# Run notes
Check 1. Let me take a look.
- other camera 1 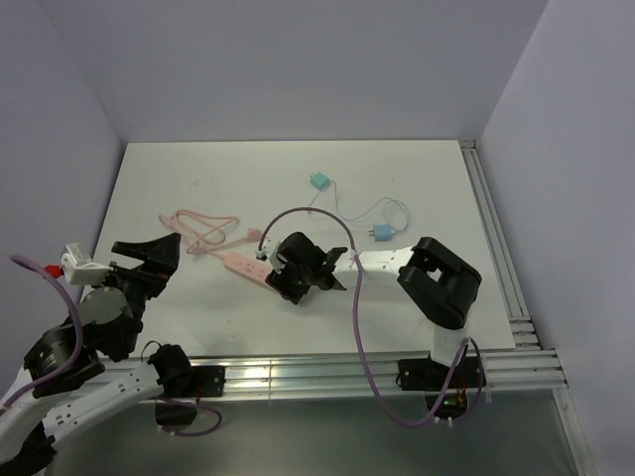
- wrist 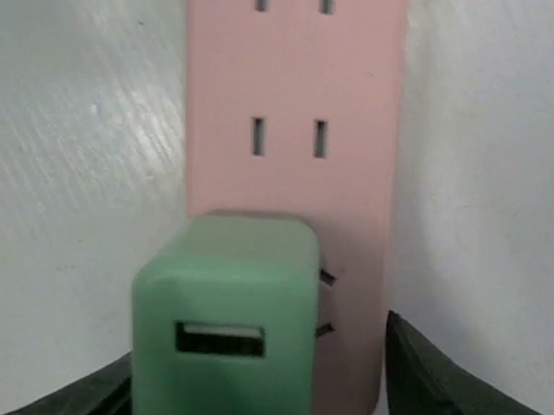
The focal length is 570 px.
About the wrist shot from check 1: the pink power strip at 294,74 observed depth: 0.115 m.
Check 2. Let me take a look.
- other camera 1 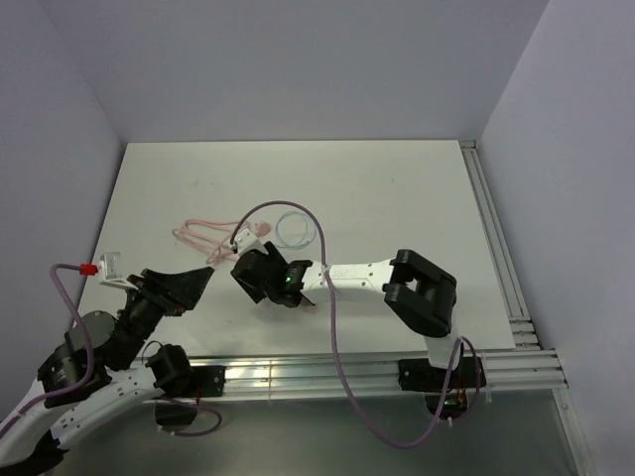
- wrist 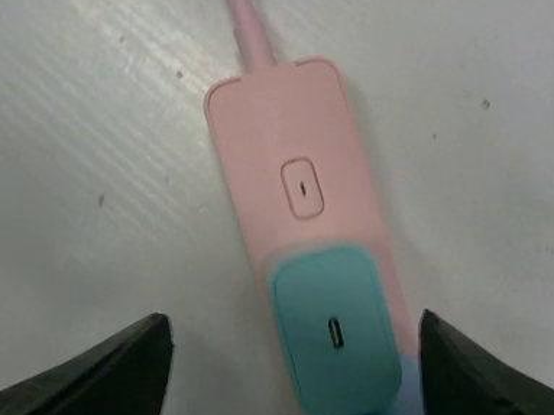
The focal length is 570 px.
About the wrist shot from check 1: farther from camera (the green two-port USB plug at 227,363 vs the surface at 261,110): The surface at 261,110.
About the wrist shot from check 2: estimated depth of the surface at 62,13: 0.197 m.
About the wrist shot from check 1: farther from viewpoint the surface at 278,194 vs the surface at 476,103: The surface at 476,103.
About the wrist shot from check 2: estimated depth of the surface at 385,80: 0.204 m.
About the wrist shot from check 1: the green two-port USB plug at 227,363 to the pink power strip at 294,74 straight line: 0.062 m.
